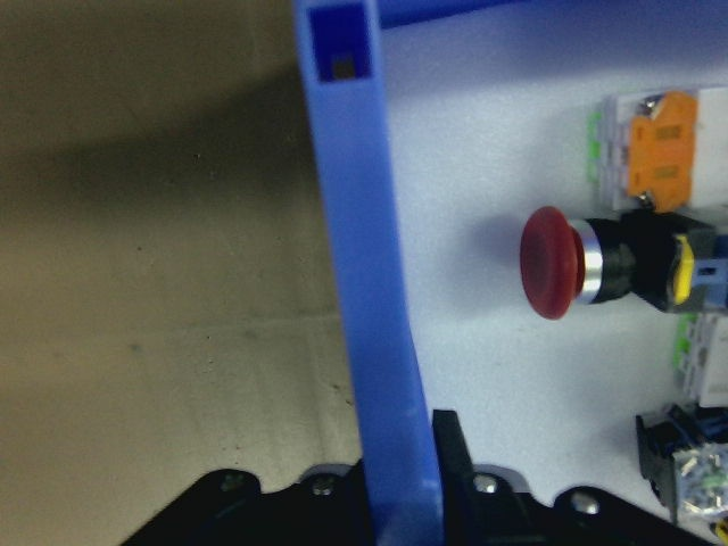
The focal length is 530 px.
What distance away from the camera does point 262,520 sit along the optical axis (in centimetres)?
10.2

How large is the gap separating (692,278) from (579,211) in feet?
0.169

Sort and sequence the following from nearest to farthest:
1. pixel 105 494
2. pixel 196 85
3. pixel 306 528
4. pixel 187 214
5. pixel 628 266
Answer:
1. pixel 306 528
2. pixel 628 266
3. pixel 196 85
4. pixel 187 214
5. pixel 105 494

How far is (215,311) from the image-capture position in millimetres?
260

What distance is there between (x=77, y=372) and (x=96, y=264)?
0.062m

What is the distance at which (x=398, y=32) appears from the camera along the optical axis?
0.682ft

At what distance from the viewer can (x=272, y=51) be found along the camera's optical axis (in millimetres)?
218

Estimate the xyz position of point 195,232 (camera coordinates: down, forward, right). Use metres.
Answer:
(-0.019, 0.245, -0.081)

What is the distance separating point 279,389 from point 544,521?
0.645 feet

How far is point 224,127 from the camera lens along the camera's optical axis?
22.8 centimetres

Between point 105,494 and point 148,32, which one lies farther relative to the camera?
point 105,494

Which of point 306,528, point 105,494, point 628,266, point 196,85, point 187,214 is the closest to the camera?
point 306,528

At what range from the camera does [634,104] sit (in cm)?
19.6

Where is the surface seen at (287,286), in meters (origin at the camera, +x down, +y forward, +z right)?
(0.006, 0.257, -0.040)

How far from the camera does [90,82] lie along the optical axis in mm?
219

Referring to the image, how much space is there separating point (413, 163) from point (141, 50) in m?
0.121

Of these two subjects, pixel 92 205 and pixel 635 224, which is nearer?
pixel 635 224

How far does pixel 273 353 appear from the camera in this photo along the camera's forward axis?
270 mm

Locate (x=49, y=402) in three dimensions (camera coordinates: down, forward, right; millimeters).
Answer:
(67, 275, -167)

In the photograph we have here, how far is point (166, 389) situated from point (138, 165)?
11.7 centimetres

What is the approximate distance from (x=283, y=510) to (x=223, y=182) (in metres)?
0.167

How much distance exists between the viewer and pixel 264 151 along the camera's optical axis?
0.764ft
